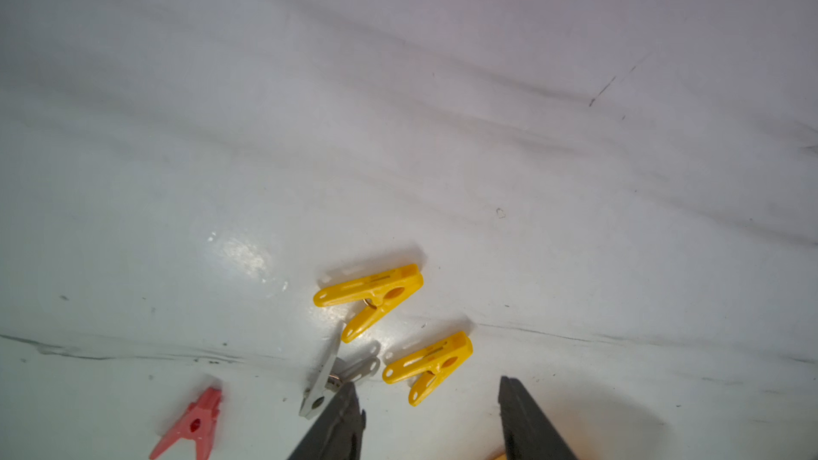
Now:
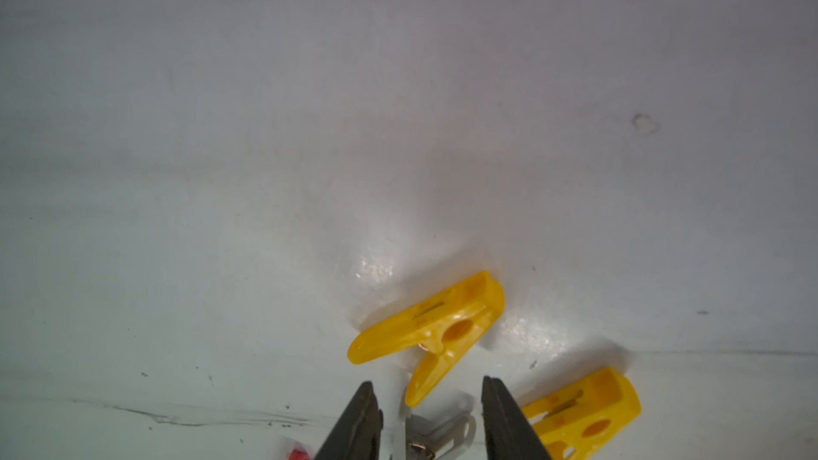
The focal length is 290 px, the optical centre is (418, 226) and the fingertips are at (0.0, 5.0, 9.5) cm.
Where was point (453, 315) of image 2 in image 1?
[395, 283]
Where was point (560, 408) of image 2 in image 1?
[433, 351]
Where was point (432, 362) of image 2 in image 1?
[369, 314]
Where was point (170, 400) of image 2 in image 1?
[84, 329]
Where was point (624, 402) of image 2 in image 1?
[466, 346]
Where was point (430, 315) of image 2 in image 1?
[379, 282]
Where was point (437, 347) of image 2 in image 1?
[379, 302]
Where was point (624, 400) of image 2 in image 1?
[466, 345]
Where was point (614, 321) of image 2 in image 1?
[470, 304]
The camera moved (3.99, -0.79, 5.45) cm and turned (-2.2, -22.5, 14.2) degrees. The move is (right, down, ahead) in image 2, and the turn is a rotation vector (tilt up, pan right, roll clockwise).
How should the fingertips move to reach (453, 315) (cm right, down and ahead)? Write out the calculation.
Same point in image 1: (395, 283)
Lens distortion: small
Corrected for the turn = (395, 283) rotated by (2.2, 22.5, -14.2) degrees = (525, 264)
Parallax in x = 525 - 453 = 72 px
Pixels from centre = 525 - 418 = 107 px
Depth = (focal length * move right - pixels from centre * move ahead) / parallax = (290 * 3.99 - 107 * 5.45) / 72 = (1157.1 - 583.15) / 72 = 573.95 / 72 = 8.0 cm
Right of the camera ~ 0.9 cm
Down from the camera ~ 2.3 cm
Offset = (right, down, depth) - fingertips = (0.9, 2.3, 8.0) - (0.0, 5.0, 9.5) = (0.9, -2.7, -1.5) cm
If I closed now, would that point be between the fingertips? no
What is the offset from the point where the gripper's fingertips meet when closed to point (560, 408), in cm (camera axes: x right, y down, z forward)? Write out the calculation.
Same point in image 1: (433, 351)
Lens distortion: small
Corrected for the turn = (433, 351) rotated by (2.2, 22.5, -14.2) degrees = (588, 330)
Parallax in y = 330 - 408 = -78 px
Pixels from centre = 330 - 226 = 104 px
Depth = (focal length * move down - pixels from centre * move ahead) / parallax = (290 * (-0.79) - 104 * 5.45) / (-78) = (-229.1 - 566.8) / (-78) = -795.9 / (-78) = 10.2 cm
Right of the camera ~ 5.0 cm
Down from the camera ~ 6.0 cm
Offset = (right, down, depth) - fingertips = (5.0, 6.0, 10.2) - (0.0, 5.0, 9.5) = (5.0, 1.0, 0.7) cm
If I closed now, would that point be between the fingertips? maybe
